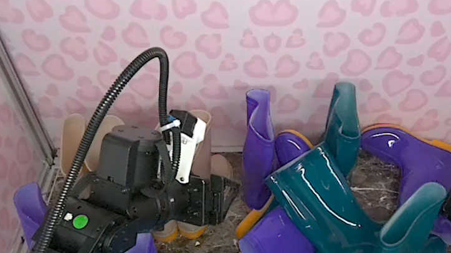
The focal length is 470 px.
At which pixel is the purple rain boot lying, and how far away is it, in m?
(265, 153), 0.907 m
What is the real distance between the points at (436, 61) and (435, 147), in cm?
21.0
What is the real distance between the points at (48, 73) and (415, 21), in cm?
83.9
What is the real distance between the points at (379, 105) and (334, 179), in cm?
32.9
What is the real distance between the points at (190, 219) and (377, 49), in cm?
67.2
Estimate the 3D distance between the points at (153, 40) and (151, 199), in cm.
59.4
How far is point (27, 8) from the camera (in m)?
0.967
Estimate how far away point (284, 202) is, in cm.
90.9
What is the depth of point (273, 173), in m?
0.933
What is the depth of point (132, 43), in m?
1.037
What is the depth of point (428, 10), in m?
0.984
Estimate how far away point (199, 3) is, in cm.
97.6
